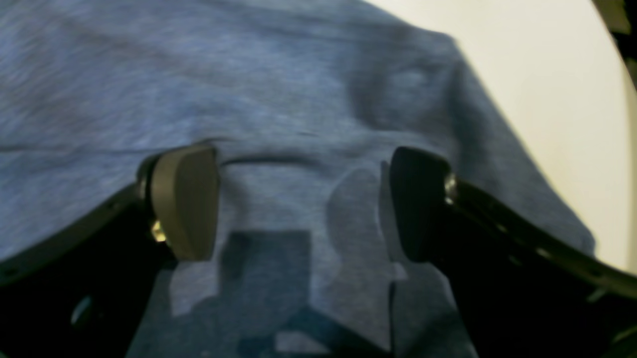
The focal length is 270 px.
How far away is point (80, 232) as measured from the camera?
55 mm

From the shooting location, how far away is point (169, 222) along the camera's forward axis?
0.07 m

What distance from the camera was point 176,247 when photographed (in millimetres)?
73

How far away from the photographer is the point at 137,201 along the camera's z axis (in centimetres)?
6.5
